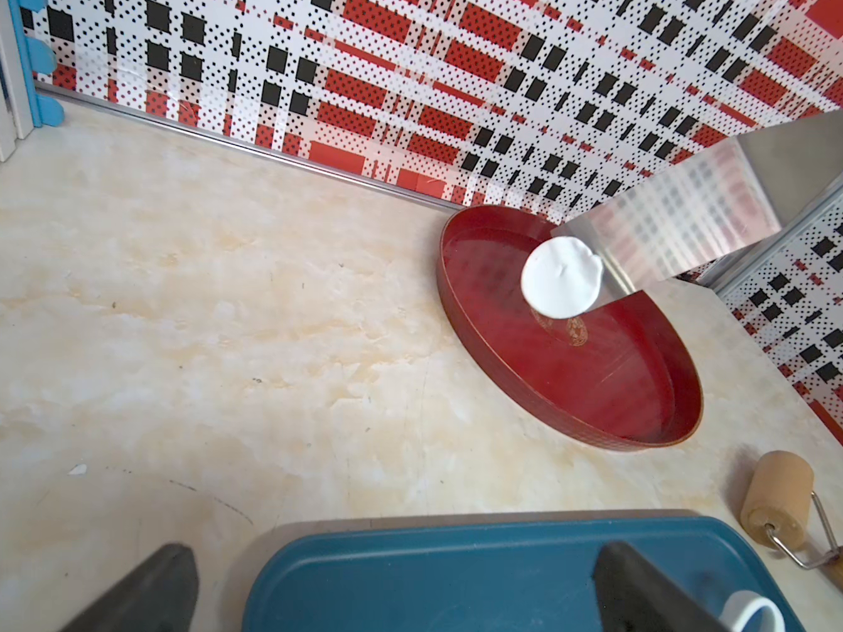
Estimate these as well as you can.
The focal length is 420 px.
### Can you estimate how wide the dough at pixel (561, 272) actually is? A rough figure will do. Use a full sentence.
Measured across, the dough at pixel (561, 272) comes to 6 centimetres.

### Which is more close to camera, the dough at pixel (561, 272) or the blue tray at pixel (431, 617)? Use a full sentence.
Between the dough at pixel (561, 272) and the blue tray at pixel (431, 617), the one that comes first in depth is the blue tray.

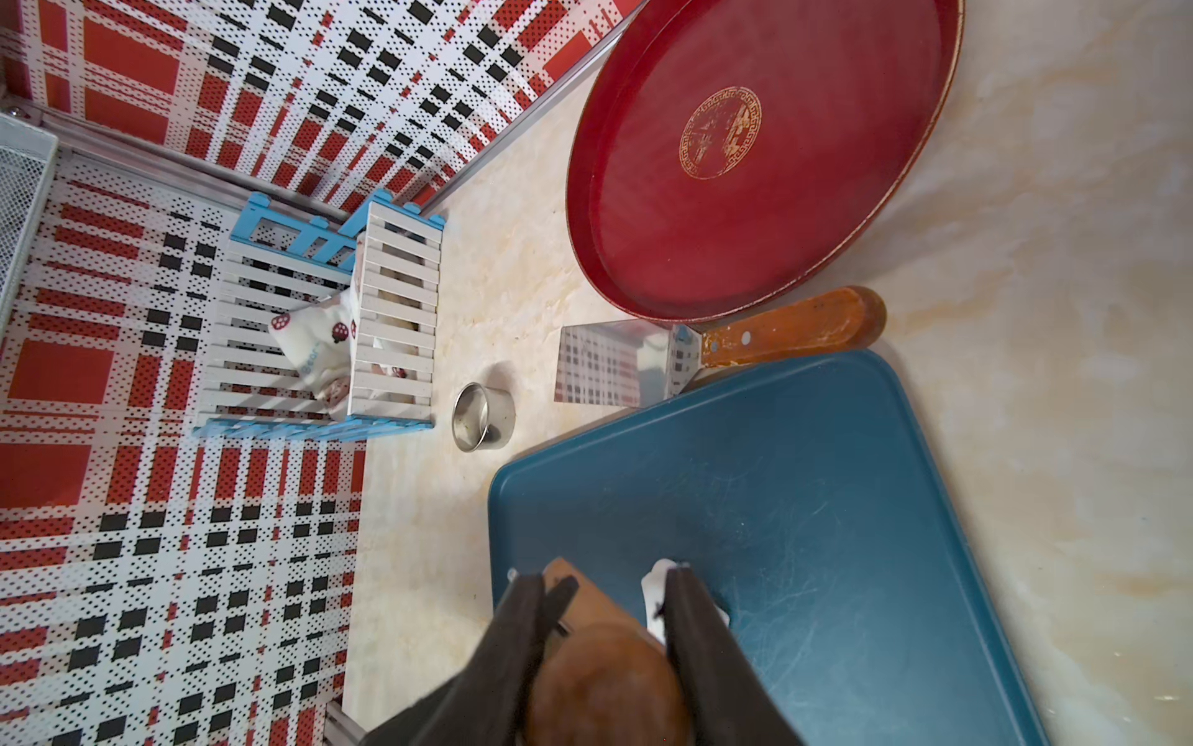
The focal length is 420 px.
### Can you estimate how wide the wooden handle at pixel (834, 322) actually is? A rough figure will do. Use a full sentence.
Measured across, the wooden handle at pixel (834, 322) comes to 2 centimetres.

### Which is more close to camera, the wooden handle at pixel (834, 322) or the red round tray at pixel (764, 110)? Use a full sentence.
Between the wooden handle at pixel (834, 322) and the red round tray at pixel (764, 110), the one that comes first in depth is the wooden handle.

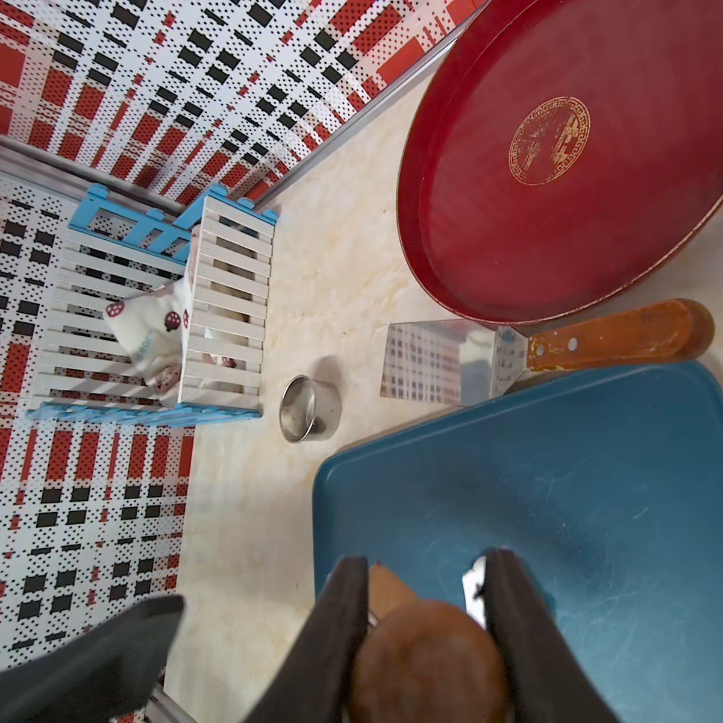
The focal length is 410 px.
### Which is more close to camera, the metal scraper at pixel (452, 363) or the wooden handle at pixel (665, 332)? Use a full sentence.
Between the metal scraper at pixel (452, 363) and the wooden handle at pixel (665, 332), the one that comes first in depth is the wooden handle.

